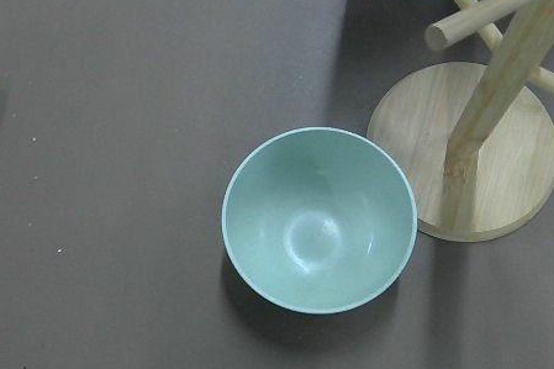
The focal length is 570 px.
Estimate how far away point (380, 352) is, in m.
0.422
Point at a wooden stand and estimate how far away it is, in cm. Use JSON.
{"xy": [483, 151], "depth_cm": 45.0}
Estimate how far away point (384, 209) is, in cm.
41.9
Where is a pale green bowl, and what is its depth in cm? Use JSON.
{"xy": [317, 221], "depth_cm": 44.3}
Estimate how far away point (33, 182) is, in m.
0.475
